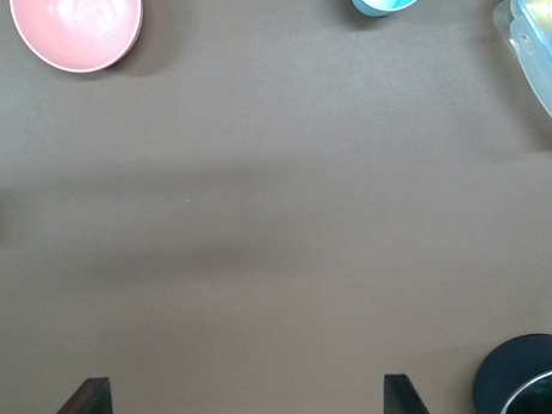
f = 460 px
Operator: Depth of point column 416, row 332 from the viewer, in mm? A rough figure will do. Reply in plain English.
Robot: 582 millimetres or so.
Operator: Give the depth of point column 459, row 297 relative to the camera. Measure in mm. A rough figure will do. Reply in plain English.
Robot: Looks like 569 millimetres.
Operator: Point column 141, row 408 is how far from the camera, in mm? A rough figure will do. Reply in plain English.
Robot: About 625 millimetres from the camera.
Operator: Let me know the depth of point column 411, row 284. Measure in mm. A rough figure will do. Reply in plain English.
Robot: Approximately 569 millimetres.
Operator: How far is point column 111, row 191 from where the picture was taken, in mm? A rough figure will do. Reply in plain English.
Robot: About 563 millimetres from the camera.
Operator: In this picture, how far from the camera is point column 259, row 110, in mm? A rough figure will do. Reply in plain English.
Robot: 534 millimetres, roughly.
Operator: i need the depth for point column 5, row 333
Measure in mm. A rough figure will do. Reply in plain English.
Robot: Its depth is about 611 millimetres.
